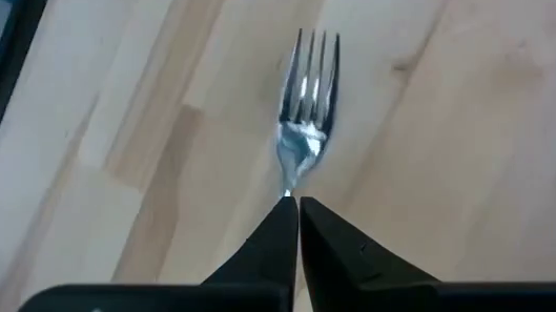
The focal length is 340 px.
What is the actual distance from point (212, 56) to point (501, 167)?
0.131 m

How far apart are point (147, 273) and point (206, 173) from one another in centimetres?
5.6

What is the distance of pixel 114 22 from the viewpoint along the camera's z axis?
0.563 ft

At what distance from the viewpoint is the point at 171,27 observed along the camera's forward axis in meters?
0.165

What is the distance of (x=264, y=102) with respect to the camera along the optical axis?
0.154 metres

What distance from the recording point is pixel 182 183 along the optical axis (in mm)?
160

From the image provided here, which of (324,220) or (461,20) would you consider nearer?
(324,220)

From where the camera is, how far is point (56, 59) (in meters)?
0.178

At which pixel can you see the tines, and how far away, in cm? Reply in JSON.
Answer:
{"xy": [312, 64], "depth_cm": 14.8}

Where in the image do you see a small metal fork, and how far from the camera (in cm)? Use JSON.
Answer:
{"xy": [307, 95], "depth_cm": 14.7}

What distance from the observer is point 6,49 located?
0.600ft

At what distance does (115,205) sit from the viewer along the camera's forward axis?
16.7 centimetres

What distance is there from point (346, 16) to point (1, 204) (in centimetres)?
20.3

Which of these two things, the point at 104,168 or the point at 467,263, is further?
the point at 104,168

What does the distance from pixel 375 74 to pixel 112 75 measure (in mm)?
127

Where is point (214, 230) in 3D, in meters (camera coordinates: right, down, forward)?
(-0.029, 0.034, 0.156)

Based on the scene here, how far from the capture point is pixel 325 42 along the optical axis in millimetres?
149

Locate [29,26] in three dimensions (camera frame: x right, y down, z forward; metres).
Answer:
(-0.134, -0.070, 0.181)

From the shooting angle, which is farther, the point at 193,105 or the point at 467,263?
the point at 193,105
